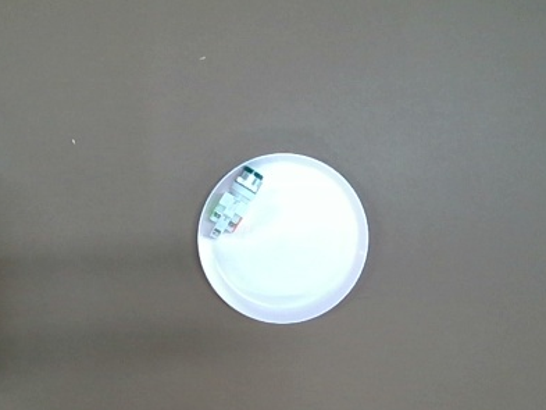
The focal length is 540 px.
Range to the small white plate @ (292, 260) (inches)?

Looks like 23.6 inches.

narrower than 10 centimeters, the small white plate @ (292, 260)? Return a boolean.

false

